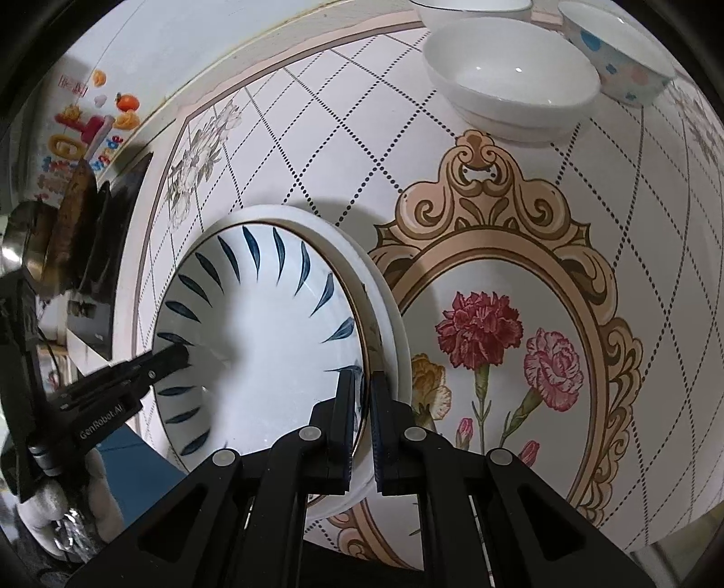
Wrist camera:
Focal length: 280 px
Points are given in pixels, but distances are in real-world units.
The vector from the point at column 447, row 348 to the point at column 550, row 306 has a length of 65 mm.
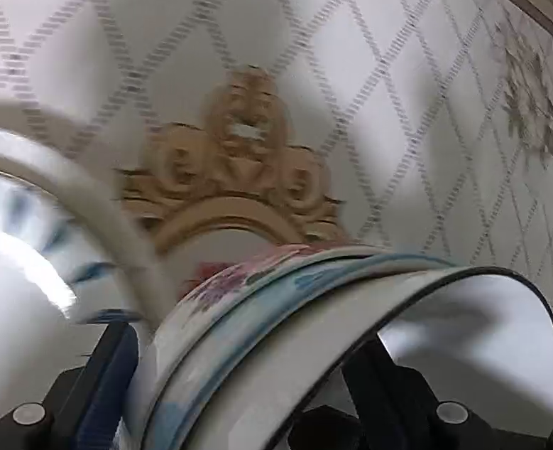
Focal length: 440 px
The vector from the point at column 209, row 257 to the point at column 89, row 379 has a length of 154 mm.
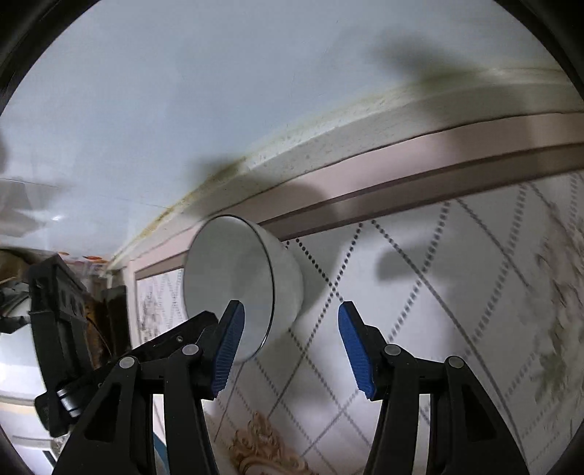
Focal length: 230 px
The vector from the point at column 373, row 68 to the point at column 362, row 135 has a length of 51 mm.
